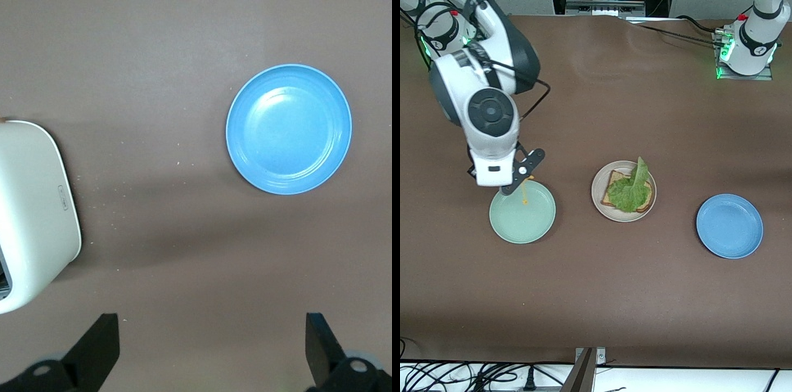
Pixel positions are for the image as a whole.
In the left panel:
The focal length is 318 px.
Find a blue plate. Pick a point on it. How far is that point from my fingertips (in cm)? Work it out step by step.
Where the fingertips would meet: at (213, 319), depth ≈ 16.4 cm
Blue plate: at (288, 129), depth ≈ 50.2 cm
Forward = object depth - fingertip depth = 50.2 - 16.4 = 33.8 cm
Right of the fingertips ≈ 9.8 cm
Down from the fingertips ≈ -17.4 cm
Distance = √(forward² + right² + down²) = √(33.8² + 9.8² + (-17.4)²) = 39.3 cm
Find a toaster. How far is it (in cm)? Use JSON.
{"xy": [27, 213], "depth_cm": 37.1}
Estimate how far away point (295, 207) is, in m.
0.545
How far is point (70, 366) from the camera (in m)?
0.112
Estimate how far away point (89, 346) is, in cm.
12.0
